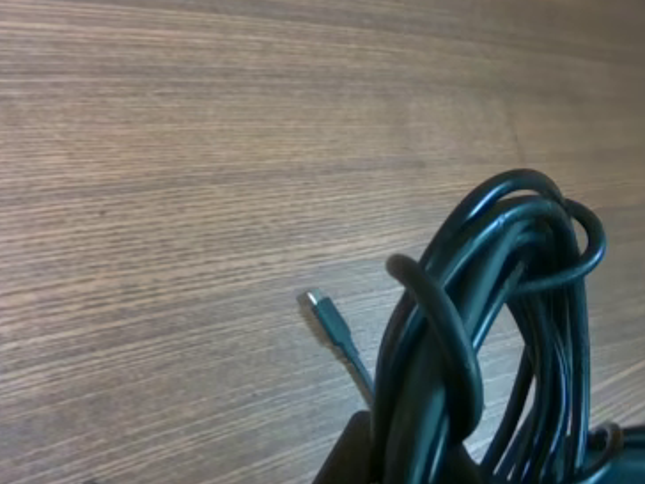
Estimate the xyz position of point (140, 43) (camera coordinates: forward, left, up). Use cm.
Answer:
(30.5, 9.0, 10.0)

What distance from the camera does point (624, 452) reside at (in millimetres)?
145

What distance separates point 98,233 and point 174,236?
32 millimetres

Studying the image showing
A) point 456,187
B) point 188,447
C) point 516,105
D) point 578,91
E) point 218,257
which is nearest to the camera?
point 188,447

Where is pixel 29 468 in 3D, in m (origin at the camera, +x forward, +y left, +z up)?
(0.230, 0.108, -0.084)

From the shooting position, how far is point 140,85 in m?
0.297

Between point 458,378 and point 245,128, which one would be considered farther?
point 245,128

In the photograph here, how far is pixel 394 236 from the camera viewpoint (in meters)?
0.334

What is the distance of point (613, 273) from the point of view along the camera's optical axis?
1.347 ft

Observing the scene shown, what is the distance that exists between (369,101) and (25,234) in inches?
7.92

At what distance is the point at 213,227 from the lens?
290 millimetres

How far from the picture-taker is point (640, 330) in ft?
1.332

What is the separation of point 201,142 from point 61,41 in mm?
76

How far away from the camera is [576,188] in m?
0.422

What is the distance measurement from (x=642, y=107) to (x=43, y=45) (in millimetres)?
484

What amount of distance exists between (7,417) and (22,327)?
0.112 feet

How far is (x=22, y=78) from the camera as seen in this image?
0.275 meters

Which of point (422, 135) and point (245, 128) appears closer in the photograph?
point (245, 128)

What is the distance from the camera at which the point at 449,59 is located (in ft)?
1.325

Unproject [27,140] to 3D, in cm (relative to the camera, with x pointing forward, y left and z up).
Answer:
(26.7, 12.6, 4.4)

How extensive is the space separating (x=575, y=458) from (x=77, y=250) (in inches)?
8.50

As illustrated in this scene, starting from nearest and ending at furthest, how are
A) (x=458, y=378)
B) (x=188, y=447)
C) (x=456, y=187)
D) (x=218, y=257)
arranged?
(x=458, y=378), (x=188, y=447), (x=218, y=257), (x=456, y=187)

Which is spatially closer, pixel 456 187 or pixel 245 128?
pixel 245 128
